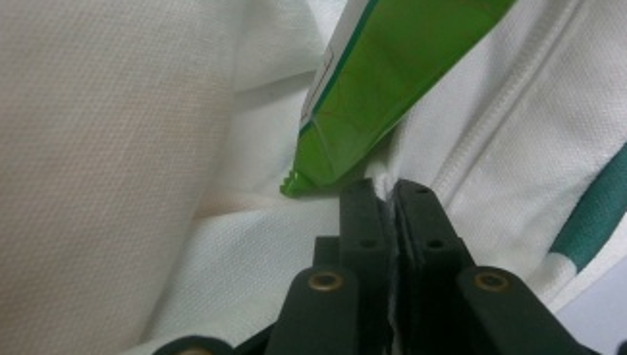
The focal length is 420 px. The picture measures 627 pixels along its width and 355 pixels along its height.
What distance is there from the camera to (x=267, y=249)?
11.1cm

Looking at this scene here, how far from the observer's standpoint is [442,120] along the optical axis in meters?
0.097

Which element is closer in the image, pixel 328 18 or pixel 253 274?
pixel 253 274

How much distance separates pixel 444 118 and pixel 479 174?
0.63 inches

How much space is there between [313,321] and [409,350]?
29 millimetres

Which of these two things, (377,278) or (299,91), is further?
(299,91)

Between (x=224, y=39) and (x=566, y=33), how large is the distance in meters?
0.086

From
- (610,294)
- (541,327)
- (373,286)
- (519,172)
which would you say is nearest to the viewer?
(541,327)

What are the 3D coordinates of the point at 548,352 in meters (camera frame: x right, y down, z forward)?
(0.030, 0.023, 0.051)

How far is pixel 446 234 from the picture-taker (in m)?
0.078

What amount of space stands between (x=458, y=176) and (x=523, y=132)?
1.8 cm

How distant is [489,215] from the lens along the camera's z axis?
99 mm

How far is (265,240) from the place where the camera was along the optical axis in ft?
0.365

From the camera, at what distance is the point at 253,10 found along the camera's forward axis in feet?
0.424

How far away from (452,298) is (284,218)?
2.23 inches

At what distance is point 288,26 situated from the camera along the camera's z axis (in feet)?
0.445

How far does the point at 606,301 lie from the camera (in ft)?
0.415

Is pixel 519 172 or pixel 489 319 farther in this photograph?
pixel 519 172

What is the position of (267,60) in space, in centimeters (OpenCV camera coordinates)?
(-1.4, -3.7, 13.6)

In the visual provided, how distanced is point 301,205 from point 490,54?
6.2 centimetres

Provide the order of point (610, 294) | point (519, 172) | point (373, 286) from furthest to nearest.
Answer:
1. point (610, 294)
2. point (519, 172)
3. point (373, 286)

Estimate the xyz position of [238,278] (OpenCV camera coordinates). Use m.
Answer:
(-0.019, 0.025, 0.106)

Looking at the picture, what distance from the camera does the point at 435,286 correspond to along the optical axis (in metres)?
0.073
